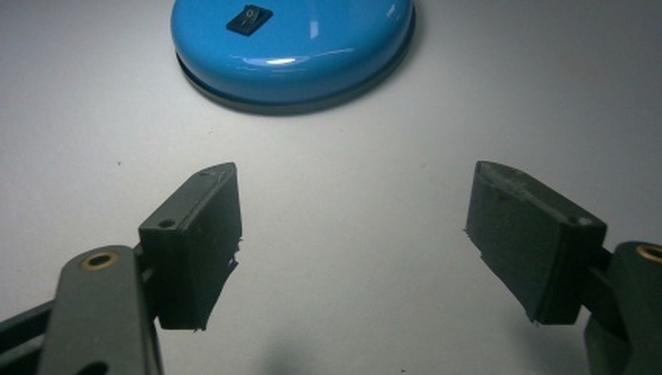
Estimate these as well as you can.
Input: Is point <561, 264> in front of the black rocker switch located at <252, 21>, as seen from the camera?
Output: yes
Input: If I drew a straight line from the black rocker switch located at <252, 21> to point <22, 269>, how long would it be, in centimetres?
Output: 15.2 centimetres
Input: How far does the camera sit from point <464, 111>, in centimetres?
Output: 16.7 centimetres
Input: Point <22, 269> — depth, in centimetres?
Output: 14.0 centimetres
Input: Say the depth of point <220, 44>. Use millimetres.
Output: 169 millimetres
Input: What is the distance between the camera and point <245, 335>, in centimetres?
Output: 12.1 centimetres
